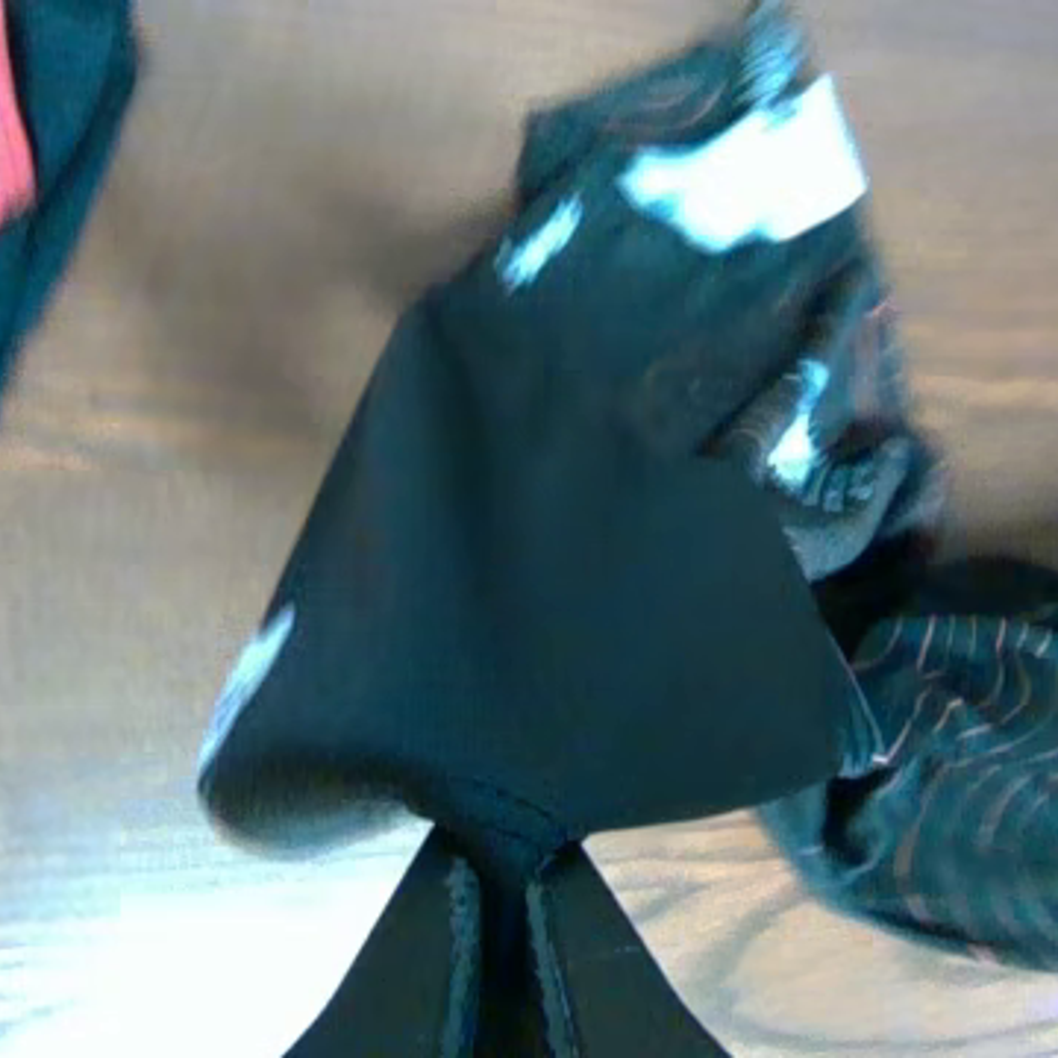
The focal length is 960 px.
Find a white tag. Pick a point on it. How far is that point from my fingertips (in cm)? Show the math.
Where the fingertips would meet: at (494, 869), depth ≈ 9.5 cm
White tag: at (753, 186), depth ≈ 42.5 cm
Ahead = object depth − fingertip depth = 42.5 − 9.5 = 33.0 cm
Right of the fingertips ≈ 11.2 cm
Down from the fingertips ≈ -18.8 cm
Straight-line distance = √(ahead² + right² + down²) = √(33.0² + 11.2² + (-18.8)²) = 39.6 cm
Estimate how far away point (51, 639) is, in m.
0.337
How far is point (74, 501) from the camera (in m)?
0.346
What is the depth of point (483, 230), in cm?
40.3
